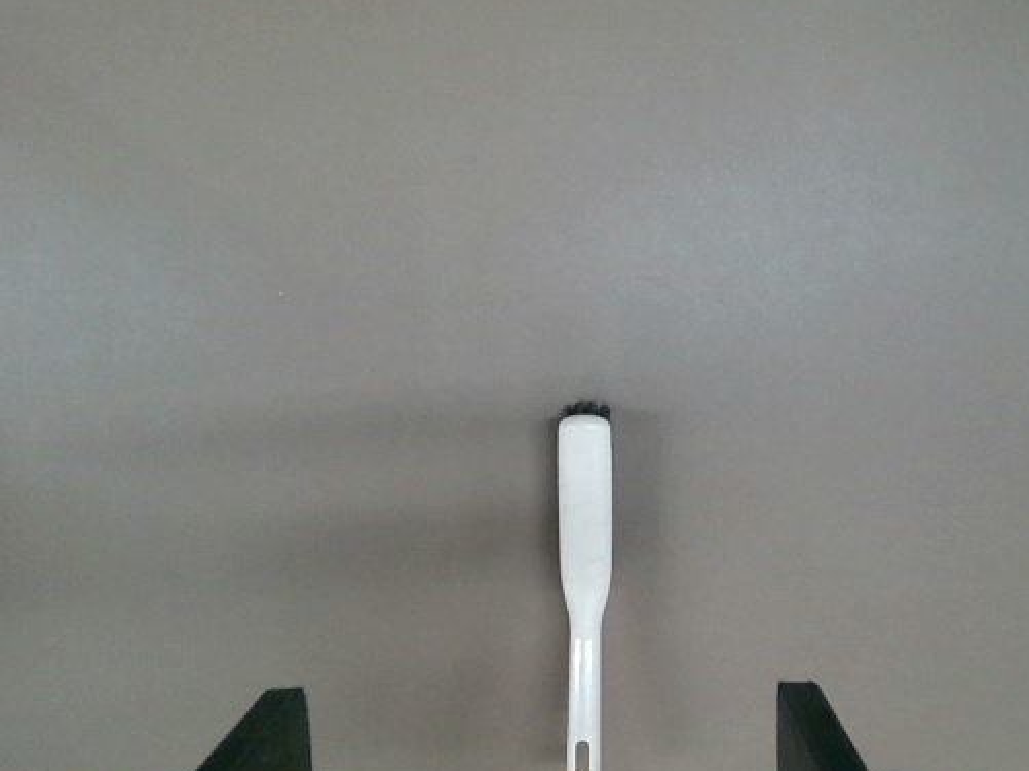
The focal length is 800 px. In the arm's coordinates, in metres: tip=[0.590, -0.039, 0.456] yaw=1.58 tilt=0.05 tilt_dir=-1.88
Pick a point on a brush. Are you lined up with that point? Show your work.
Brush: at (584, 426)
Where the gripper would land: (603, 432)
Offset right in the image ~ -0.014 m
Offset up in the image ~ 0.004 m
Image right, in the arm's axes = (cos(yaw), sin(yaw)) = (cos(1.58), sin(1.58)) = (-0.009, 1.000)
Image up, in the arm's axes = (-sin(yaw), cos(yaw)) = (-1.000, -0.009)
Move = offset right * image right + offset up * image up = -0.014 * (-0.009, 1.000) + 0.004 * (-1.000, -0.009) = (-0.004, -0.014) m
Goal = tip + move = (0.590, -0.039) + (-0.004, -0.014) = (0.586, -0.053) m
Length of the move = sqrt((-0.004)**2 + (-0.014)**2) = 0.015 m
Lined up (within 0.02 m)? 0.015 < 0.02, so yes
